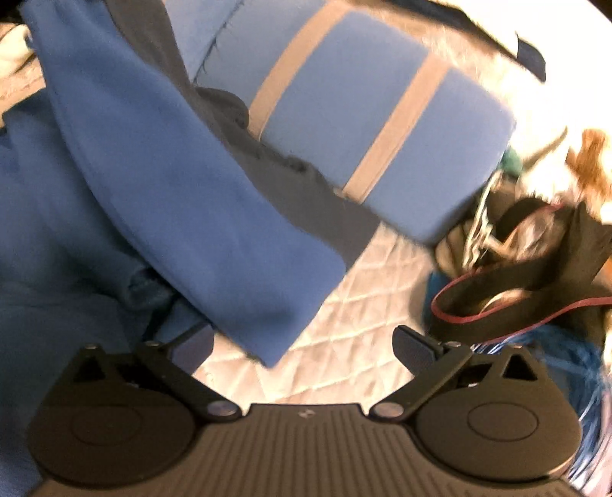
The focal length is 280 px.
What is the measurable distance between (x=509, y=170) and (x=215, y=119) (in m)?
0.517

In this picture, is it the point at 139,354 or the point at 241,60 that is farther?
the point at 241,60

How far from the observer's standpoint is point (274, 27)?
0.381 meters

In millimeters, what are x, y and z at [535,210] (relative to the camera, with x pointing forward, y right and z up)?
(335, 358, 75)

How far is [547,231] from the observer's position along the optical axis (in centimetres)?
33.0

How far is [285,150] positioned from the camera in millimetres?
469

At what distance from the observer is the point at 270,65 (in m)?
0.408

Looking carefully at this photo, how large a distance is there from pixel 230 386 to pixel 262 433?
0.191 meters

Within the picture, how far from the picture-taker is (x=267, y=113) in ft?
1.463

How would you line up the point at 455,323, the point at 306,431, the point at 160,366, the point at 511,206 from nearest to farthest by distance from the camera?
the point at 306,431 → the point at 160,366 → the point at 455,323 → the point at 511,206

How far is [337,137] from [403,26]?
1.024 ft

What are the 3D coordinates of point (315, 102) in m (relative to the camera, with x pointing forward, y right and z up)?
(0.420, 0.014, 0.258)

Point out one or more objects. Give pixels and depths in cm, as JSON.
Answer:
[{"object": "striped cushion", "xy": [367, 126], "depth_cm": 41.8}, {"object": "quilted white bedspread", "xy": [344, 329], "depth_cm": 30.8}]

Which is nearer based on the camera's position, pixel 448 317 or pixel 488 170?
pixel 448 317

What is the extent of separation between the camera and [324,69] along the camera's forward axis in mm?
395

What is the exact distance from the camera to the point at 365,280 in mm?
374

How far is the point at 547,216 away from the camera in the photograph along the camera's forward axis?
32.8cm
